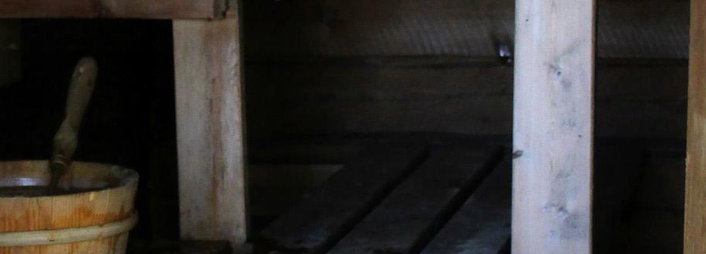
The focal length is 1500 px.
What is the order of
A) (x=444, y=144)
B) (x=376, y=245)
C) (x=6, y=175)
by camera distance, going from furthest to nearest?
(x=444, y=144) > (x=376, y=245) > (x=6, y=175)

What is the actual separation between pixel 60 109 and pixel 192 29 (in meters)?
0.88

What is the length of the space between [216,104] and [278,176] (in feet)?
4.44

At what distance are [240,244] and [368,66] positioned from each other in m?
1.59

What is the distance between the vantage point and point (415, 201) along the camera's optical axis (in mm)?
3877

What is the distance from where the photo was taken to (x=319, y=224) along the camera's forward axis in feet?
11.8

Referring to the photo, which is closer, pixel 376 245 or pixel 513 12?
pixel 376 245

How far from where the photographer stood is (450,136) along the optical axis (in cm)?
485

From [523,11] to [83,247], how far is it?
0.93 metres

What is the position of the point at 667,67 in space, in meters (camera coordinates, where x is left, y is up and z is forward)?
(-0.97, 0.19, 4.77)

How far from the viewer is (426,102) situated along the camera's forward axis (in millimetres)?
4862

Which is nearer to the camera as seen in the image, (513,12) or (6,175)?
(6,175)

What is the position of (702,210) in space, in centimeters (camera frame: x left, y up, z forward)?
(-43, -10, 191)

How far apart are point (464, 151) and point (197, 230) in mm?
1416

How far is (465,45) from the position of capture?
482 centimetres

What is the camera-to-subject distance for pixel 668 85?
15.7 ft

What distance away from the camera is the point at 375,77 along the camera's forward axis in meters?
4.87

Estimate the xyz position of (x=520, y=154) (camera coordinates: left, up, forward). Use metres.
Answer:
(-0.32, -0.05, 2.90)

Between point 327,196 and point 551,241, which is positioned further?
point 327,196

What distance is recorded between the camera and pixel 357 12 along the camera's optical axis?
15.8 feet

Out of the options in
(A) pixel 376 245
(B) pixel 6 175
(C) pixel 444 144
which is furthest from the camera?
(C) pixel 444 144

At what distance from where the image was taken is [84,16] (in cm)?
321

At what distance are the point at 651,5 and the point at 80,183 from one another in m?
2.45
